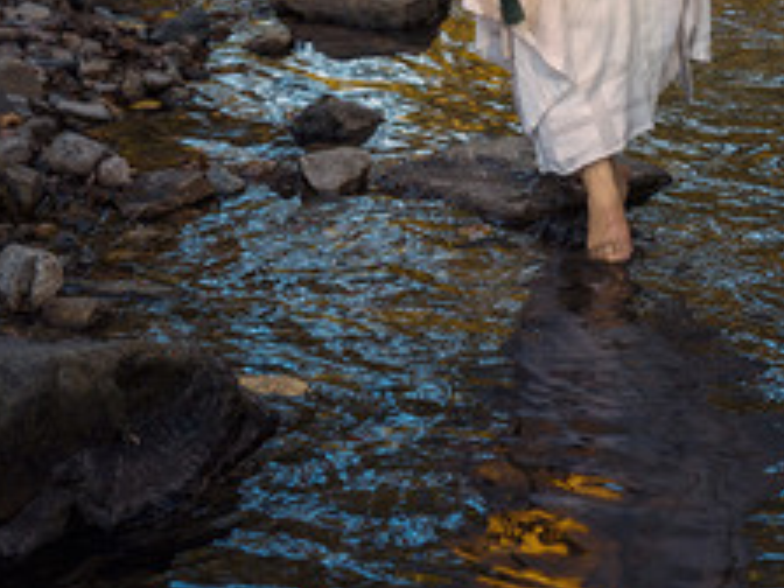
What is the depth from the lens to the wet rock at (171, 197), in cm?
579.3
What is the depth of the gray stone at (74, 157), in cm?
590.2
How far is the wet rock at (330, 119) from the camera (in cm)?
642.2
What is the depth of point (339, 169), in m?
5.961
